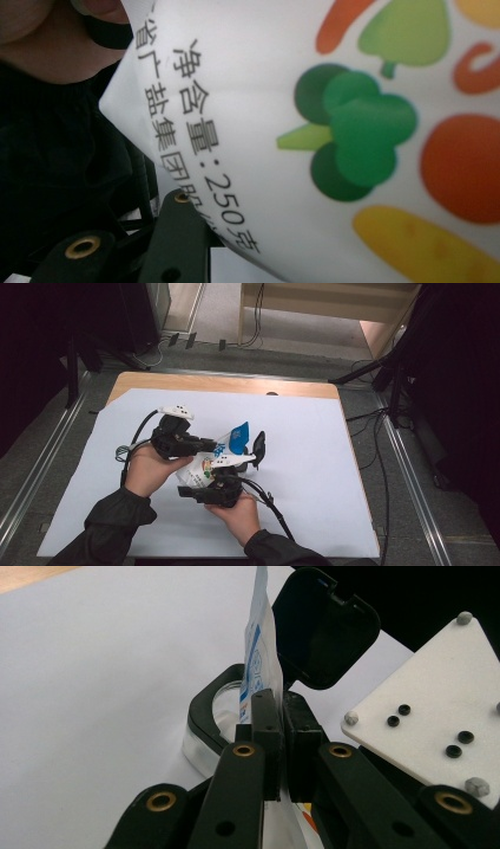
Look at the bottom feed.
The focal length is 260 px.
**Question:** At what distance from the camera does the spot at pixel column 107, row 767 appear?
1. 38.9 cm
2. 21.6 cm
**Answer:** 2

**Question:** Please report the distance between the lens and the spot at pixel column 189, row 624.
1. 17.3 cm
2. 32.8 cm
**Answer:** 2

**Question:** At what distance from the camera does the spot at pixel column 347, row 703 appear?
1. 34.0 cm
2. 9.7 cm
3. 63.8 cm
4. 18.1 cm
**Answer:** 1

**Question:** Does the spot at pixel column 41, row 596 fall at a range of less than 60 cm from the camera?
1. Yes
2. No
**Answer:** 1

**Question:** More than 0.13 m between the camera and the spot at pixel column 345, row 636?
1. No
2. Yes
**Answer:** 2

